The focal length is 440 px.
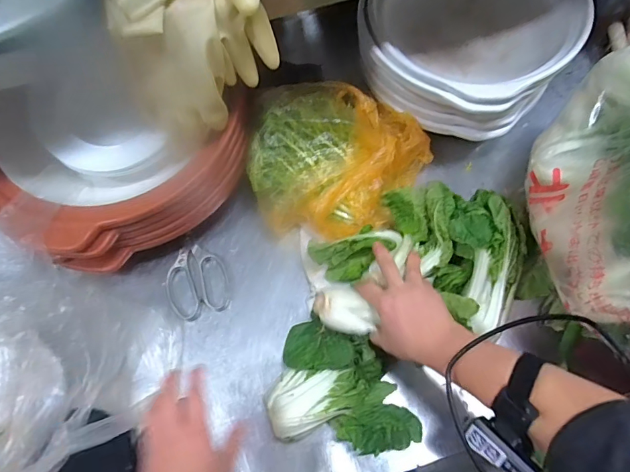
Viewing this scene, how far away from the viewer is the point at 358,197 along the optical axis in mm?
622

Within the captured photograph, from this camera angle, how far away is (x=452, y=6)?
0.680 m

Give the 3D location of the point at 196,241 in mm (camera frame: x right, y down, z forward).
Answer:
(-185, 9, 683)

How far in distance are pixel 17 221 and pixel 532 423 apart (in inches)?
24.56

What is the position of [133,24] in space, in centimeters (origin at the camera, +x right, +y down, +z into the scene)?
(-17.8, -20.8, 42.9)

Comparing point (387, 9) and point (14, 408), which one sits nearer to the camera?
point (14, 408)

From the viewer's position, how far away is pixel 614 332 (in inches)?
17.29

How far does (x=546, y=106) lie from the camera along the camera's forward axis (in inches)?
29.70

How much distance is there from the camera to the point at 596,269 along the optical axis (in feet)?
1.421

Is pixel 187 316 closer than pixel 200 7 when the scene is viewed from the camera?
No

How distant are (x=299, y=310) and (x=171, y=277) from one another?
20.0 centimetres

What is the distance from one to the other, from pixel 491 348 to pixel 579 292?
11.2 cm

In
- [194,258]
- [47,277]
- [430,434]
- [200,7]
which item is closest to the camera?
[200,7]

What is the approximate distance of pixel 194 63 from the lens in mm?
482

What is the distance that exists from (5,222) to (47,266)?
108 mm

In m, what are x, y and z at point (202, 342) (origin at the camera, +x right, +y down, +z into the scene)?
(-0.163, 0.154, 0.634)

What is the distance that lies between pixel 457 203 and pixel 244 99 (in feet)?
1.094

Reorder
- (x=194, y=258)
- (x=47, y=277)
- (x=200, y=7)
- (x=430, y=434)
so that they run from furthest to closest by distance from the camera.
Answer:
(x=194, y=258) → (x=430, y=434) → (x=47, y=277) → (x=200, y=7)

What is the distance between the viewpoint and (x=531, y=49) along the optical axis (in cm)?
63.1

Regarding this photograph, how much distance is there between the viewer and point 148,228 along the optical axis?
0.618 metres

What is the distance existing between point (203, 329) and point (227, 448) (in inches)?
9.19

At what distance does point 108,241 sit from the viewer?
58.1 cm

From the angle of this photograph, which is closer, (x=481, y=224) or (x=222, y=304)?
(x=481, y=224)
